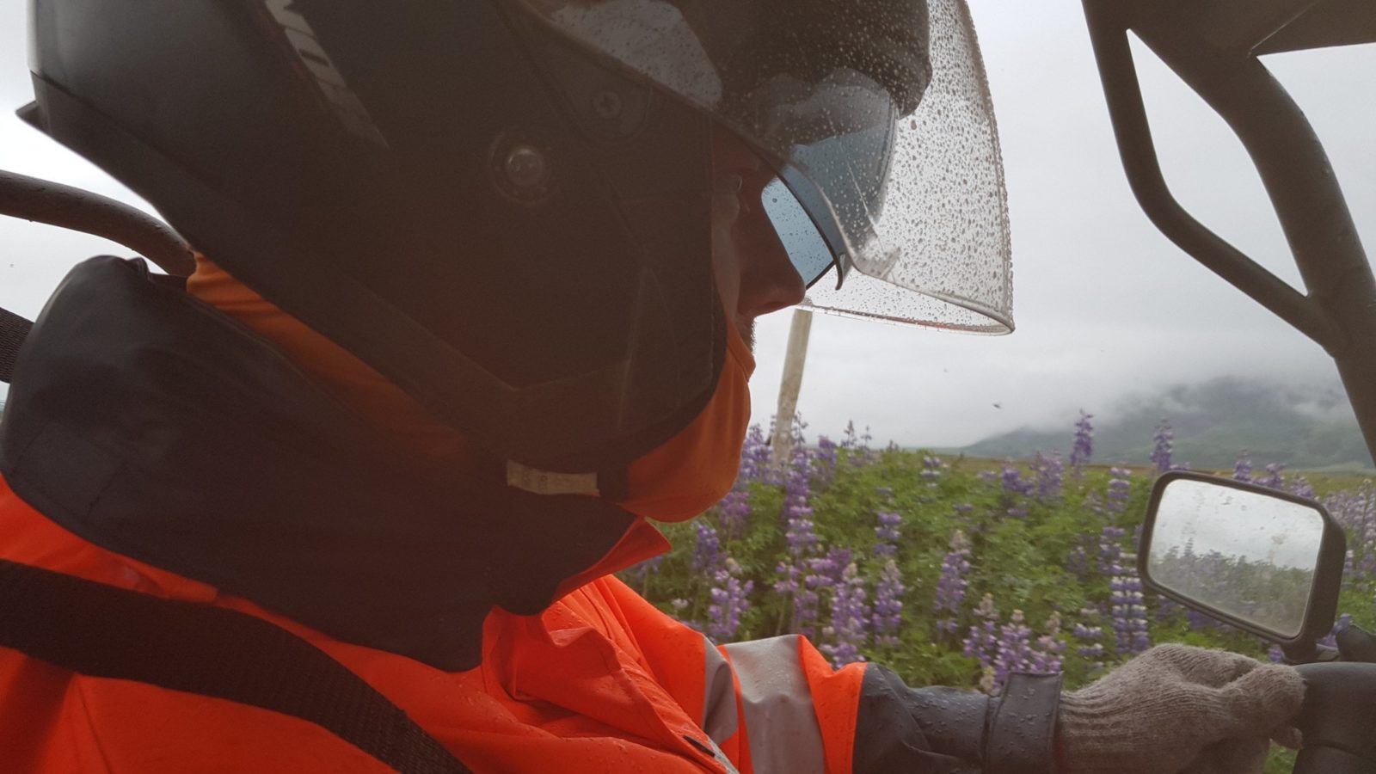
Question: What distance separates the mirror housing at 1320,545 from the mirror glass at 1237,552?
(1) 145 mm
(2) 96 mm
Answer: 2

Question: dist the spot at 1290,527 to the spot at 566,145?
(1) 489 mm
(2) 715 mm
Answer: 2

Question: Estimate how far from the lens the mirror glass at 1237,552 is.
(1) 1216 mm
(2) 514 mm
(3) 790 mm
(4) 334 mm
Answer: 1

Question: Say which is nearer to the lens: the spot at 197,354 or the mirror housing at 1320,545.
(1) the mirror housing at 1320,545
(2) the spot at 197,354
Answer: 2

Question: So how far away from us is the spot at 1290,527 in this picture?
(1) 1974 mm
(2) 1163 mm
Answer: 2

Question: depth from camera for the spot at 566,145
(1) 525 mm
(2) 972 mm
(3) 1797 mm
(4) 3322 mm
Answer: 2

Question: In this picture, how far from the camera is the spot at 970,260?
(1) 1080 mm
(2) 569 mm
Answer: 1

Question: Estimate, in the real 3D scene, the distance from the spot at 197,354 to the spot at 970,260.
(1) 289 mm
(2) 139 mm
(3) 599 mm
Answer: 3

